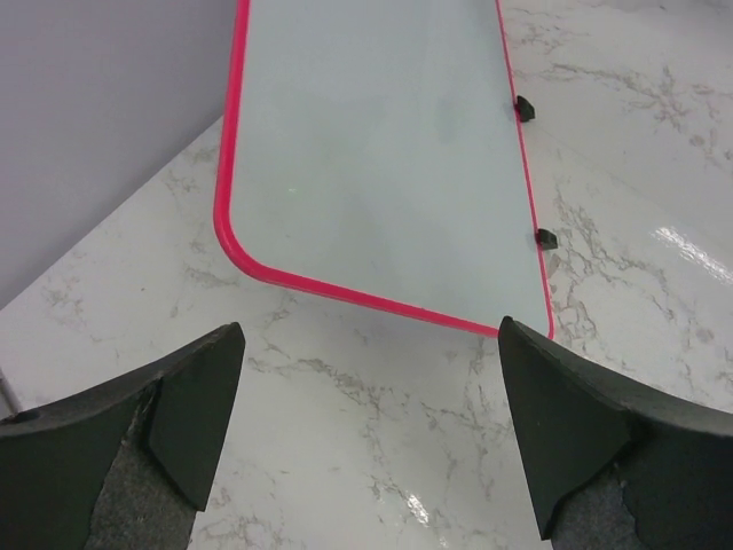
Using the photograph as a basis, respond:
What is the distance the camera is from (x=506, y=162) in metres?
0.409

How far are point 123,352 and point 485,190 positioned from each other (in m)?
0.392

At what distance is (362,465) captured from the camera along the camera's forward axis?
0.388 meters

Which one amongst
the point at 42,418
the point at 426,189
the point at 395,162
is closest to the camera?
the point at 42,418

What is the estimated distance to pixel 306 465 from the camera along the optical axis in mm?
395

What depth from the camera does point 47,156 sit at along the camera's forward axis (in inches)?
17.19

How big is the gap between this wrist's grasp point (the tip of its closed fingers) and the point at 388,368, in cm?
27.1

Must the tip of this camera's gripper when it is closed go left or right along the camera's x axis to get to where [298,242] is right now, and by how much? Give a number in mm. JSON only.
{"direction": "left", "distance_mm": 32}

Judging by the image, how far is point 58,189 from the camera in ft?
1.530

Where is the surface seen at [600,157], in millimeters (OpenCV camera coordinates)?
(227, -119, 445)

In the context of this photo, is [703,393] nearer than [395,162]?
No

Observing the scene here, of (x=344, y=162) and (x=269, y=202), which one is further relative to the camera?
(x=344, y=162)

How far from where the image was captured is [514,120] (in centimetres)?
45.3

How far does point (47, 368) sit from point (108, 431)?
0.501m

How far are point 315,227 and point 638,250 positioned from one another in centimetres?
33.4

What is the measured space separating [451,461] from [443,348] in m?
0.095

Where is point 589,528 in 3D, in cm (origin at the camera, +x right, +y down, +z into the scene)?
(4.3, 5.0, 8.8)

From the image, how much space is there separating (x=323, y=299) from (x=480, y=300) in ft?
0.576

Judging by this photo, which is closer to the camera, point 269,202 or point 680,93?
point 269,202

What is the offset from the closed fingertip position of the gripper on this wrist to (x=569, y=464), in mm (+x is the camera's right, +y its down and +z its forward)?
(45, 22, -52)

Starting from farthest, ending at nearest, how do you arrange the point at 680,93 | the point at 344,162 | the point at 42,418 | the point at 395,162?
the point at 680,93 > the point at 395,162 > the point at 344,162 > the point at 42,418

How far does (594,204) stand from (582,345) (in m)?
0.139

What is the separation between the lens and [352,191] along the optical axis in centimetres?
23.8

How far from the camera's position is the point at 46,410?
0.258ft

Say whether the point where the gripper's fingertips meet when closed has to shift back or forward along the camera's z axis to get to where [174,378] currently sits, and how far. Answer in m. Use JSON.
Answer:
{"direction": "back", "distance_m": 0.050}

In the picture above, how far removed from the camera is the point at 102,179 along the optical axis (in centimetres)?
49.6

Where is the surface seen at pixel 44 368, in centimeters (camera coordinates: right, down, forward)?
(-34.9, 9.7, 47.0)
